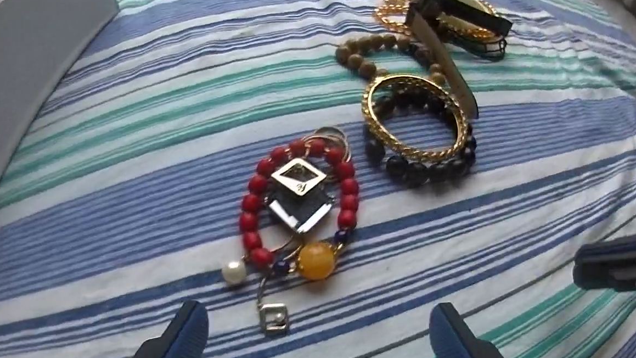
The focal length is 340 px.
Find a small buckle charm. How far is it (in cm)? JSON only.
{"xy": [276, 320], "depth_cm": 14.8}
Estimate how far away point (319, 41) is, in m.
0.233
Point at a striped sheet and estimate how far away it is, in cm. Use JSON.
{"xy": [539, 161], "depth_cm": 20.3}
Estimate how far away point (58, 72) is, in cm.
19.9
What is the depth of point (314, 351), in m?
0.144
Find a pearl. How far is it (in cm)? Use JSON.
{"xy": [233, 274], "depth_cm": 15.1}
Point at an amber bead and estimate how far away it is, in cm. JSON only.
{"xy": [317, 262], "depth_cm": 15.1}
